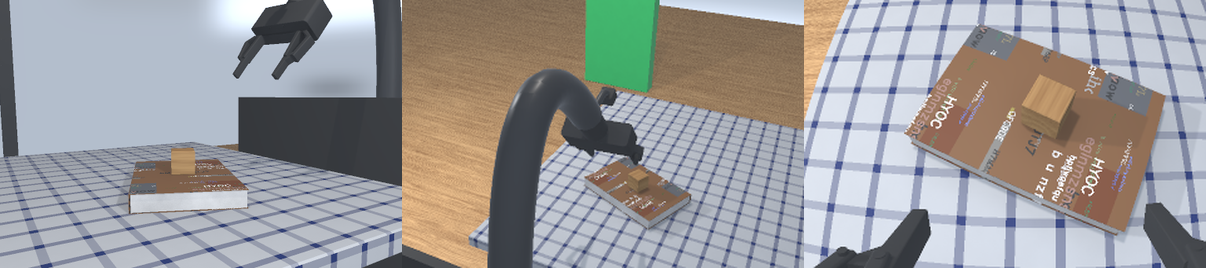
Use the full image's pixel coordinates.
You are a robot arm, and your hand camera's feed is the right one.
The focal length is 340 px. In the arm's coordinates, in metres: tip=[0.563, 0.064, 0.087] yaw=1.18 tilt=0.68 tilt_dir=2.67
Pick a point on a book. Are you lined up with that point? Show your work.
Book: pixel (1027, 157)
Spot straight below the gripper: (1025, 253)
Gap right in the picture ≈ 0.002 m
Gap up in the picture ≈ 0.090 m
Picture right, in the arm's axes = (cos(yaw), sin(yaw)) = (cos(1.18), sin(1.18)) = (0.381, 0.925)
Picture up, in the arm's axes = (-sin(yaw), cos(yaw)) = (-0.925, 0.381)
Move = gap right * picture right + gap up * picture up = 0.002 * (0.381, 0.925) + 0.090 * (-0.925, 0.381) = (-0.082, 0.036) m
Target = tip + move = (0.563, 0.064) + (-0.082, 0.036) = (0.481, 0.100) m
Length of the move = sqrt((-0.082)^2 + 0.036^2) = 0.090 m
Lined up (within 0.02 m)? 0.090 >= 0.02, so no
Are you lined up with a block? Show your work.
Block: pixel (1047, 106)
Spot straight below the gripper: (1025, 253)
Gap right in the picture ≈ 0.019 m
Gap up in the picture ≈ 0.124 m
Picture right, in the arm's axes = (cos(yaw), sin(yaw)) = (cos(1.18), sin(1.18)) = (0.381, 0.925)
Picture up, in the arm's axes = (-sin(yaw), cos(yaw)) = (-0.925, 0.381)
Move = gap right * picture right + gap up * picture up = 0.019 * (0.381, 0.925) + 0.124 * (-0.925, 0.381) = (-0.107, 0.065) m
Target = tip + move = (0.563, 0.064) + (-0.107, 0.065) = (0.456, 0.129) m
Length of the move = sqrt((-0.107)^2 + 0.065^2) = 0.125 m
Lined up (within 0.02 m)? 0.125 >= 0.02, so no
